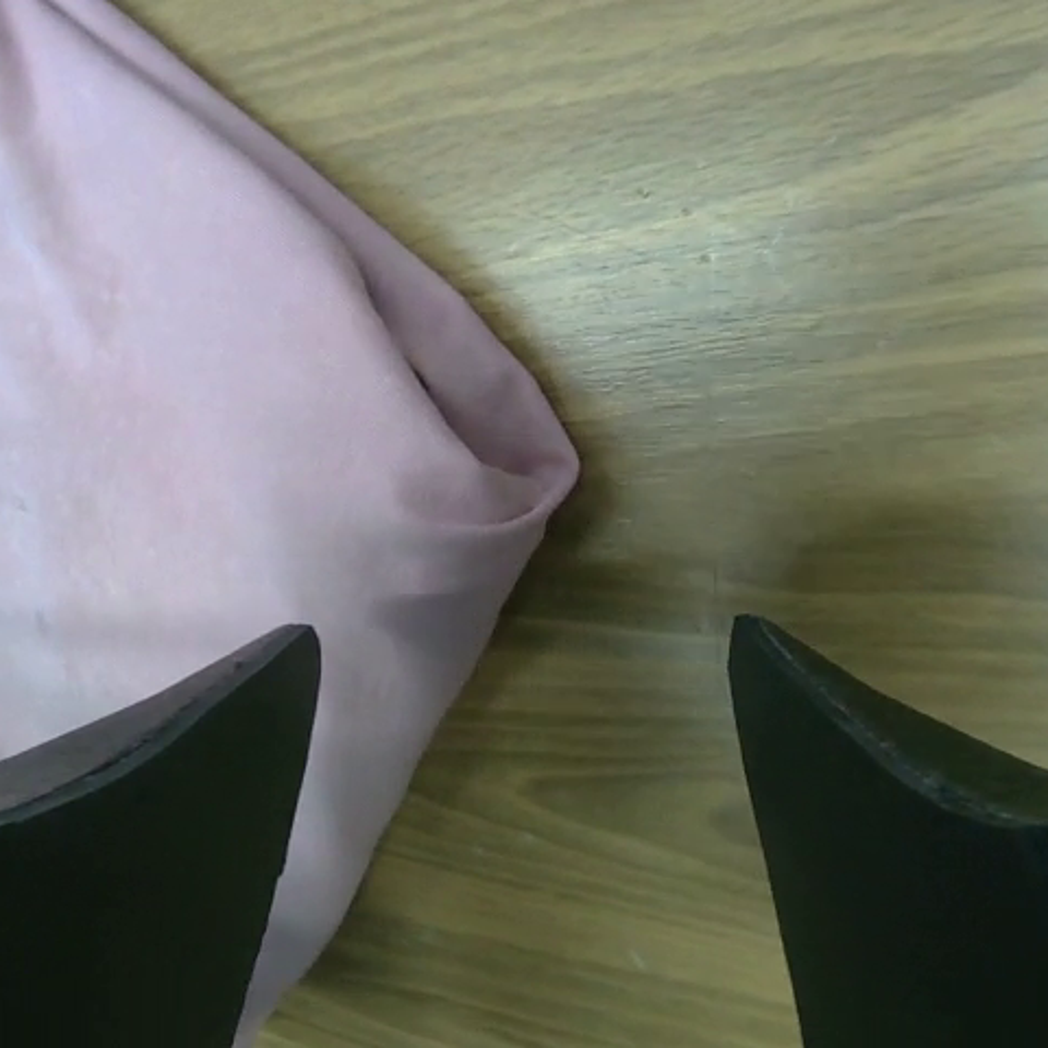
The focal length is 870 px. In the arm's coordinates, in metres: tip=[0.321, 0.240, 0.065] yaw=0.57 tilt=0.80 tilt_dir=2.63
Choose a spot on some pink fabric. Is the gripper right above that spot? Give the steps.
Pink fabric: at (171, 415)
Spot straight below the gripper: (601, 593)
Error right in the picture ≈ -0.112 m
Error up in the picture ≈ 0.036 m
Picture right, in the arm's axes = (cos(yaw), sin(yaw)) = (cos(0.57), sin(0.57)) = (0.842, 0.540)
Picture up, in the arm's axes = (-sin(yaw), cos(yaw)) = (-0.540, 0.842)
Move = error right * picture right + error up * picture up = -0.112 * (0.842, 0.540) + 0.036 * (-0.540, 0.842) = (-0.114, -0.030) m
Target = tip + move = (0.321, 0.240) + (-0.114, -0.030) = (0.207, 0.210) m
Distance to move = sqrt((-0.114)^2 + (-0.030)^2) = 0.118 m
Lined up (within 0.02 m)? 0.118 >= 0.02, so no
